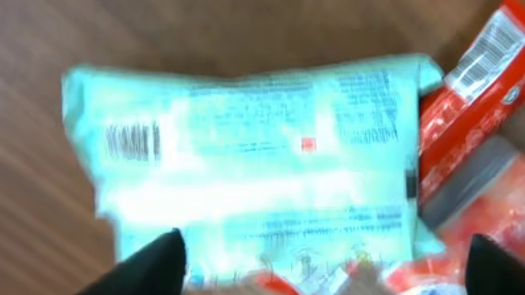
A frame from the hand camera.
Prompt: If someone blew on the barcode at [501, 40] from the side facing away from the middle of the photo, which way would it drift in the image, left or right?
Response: left

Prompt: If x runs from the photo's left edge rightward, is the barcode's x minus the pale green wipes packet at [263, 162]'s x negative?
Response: no

